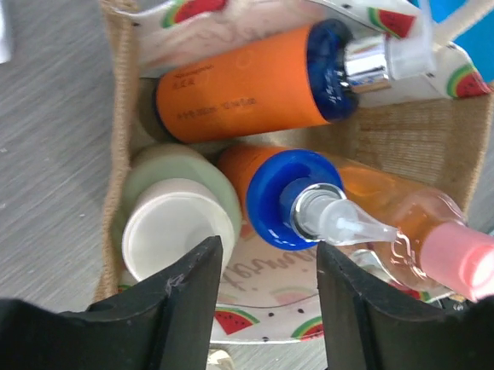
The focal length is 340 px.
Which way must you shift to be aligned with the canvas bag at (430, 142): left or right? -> right
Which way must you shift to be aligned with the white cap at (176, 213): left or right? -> left
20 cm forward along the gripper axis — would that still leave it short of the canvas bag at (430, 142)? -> No
